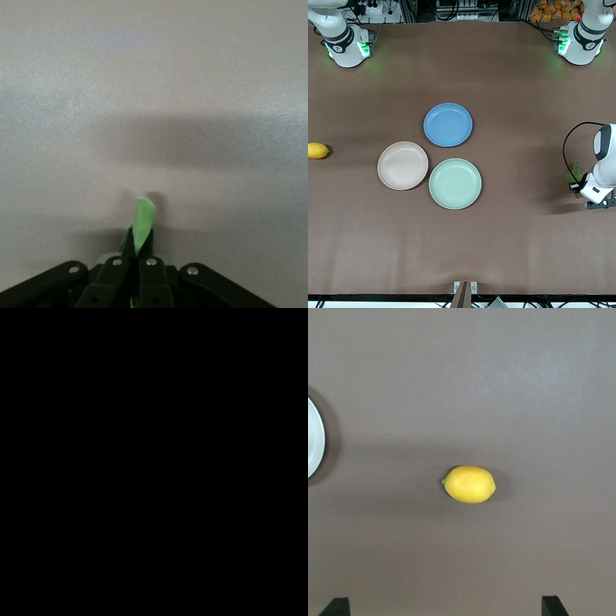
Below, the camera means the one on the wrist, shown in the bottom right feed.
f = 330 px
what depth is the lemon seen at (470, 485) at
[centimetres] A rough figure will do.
Roughly 54 cm.
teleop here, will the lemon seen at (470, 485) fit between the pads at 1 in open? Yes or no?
No.
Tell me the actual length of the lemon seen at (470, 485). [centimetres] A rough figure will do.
Roughly 9 cm.
